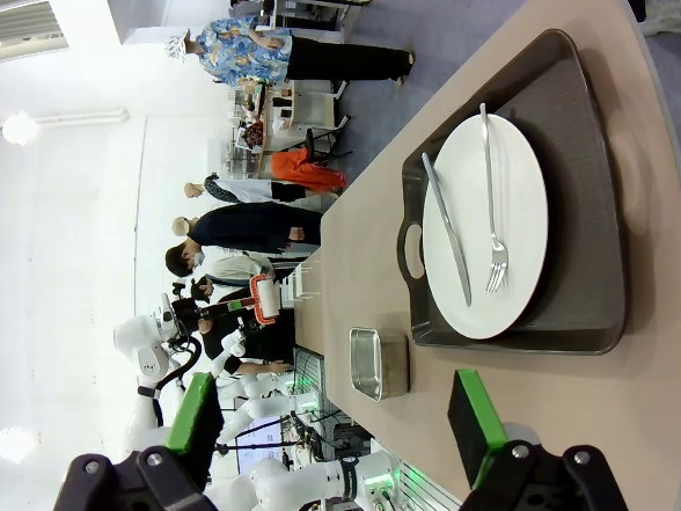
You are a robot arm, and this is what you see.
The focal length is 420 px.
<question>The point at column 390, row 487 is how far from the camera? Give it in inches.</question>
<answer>41.7 inches</answer>
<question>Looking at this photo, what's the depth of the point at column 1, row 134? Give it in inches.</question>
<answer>135.0 inches</answer>
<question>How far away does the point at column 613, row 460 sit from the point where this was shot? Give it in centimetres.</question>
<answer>27.6 centimetres</answer>
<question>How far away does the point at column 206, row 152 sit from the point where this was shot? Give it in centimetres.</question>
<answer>430.6 centimetres</answer>
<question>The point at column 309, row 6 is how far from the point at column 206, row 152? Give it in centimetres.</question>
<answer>189.0 centimetres</answer>
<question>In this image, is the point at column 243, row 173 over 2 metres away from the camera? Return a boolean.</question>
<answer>true</answer>
